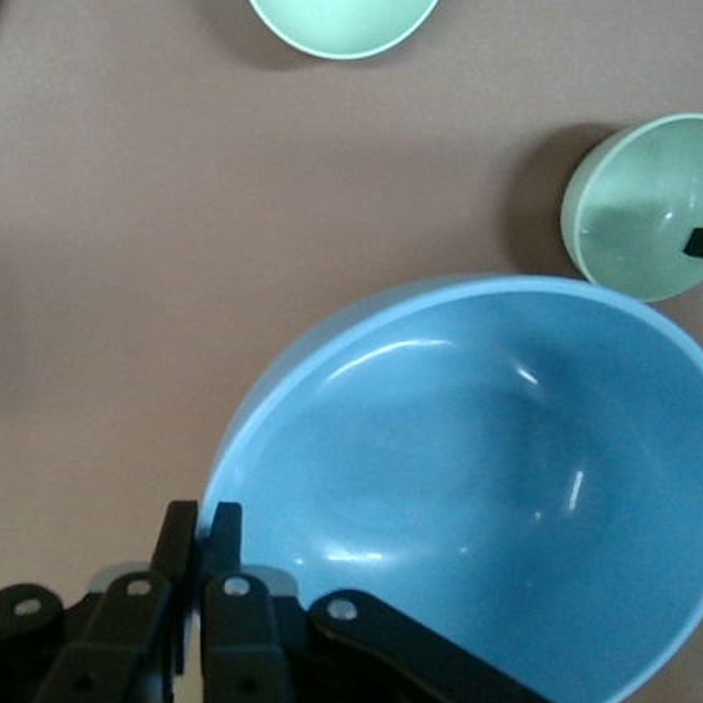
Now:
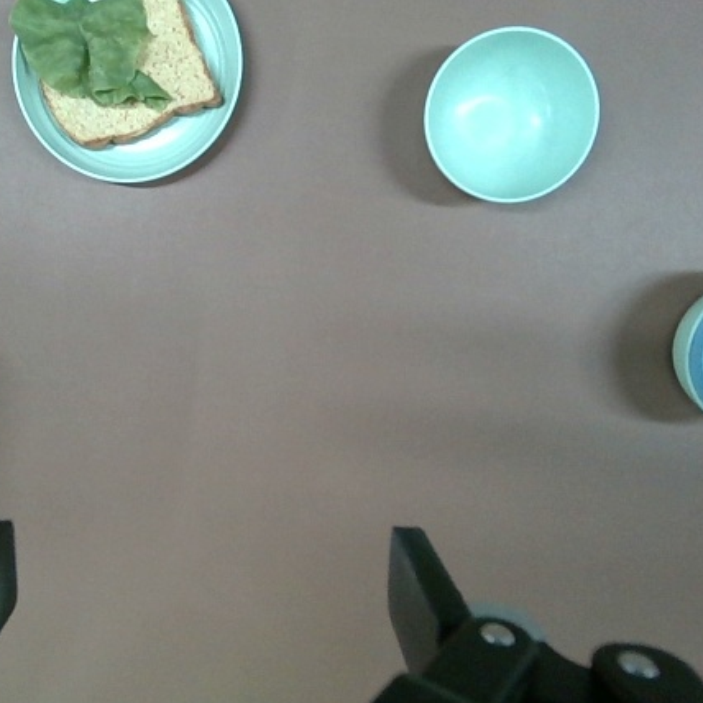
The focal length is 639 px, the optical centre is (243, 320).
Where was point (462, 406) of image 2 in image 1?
[337, 308]
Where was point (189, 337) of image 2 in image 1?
[4, 277]
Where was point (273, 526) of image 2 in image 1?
[148, 471]
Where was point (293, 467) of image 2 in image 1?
[157, 405]
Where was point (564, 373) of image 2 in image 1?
[446, 254]
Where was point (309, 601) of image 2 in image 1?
hidden
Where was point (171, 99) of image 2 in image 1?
out of view
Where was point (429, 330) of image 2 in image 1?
[288, 227]
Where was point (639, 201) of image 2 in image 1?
[516, 35]
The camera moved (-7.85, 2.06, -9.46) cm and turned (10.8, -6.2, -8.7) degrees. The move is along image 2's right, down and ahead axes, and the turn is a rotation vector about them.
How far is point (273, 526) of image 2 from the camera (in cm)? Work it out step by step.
Same point in image 1: (148, 471)
Lens distortion: small
With the camera's turn undone = (148, 471) rotated by (-10.8, 6.2, 8.7) degrees = (182, 590)
Shift in x = 182 - 273 = -91 px
Pixels from centre = 182 - 243 = -61 px
Depth = (focal length × move right - pixels from centre × move ahead) / shift = (639 × (-7.85) - (-61) × (-9.46)) / (-91) = (-5016.15 - 577.06) / (-91) = -5593.21 / (-91) = 61.5 cm
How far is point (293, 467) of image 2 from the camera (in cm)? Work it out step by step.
Same point in image 1: (157, 405)
Lens distortion: small
With the camera's turn undone = (157, 405) rotated by (-10.8, 6.2, 8.7) degrees = (203, 521)
Shift in x = 203 - 293 = -90 px
Pixels from centre = 203 - 243 = -40 px
Depth = (focal length × move right - pixels from centre × move ahead) / shift = (639 × (-7.85) - (-40) × (-9.46)) / (-90) = (-5016.15 - 378.4) / (-90) = -5394.55 / (-90) = 59.9 cm
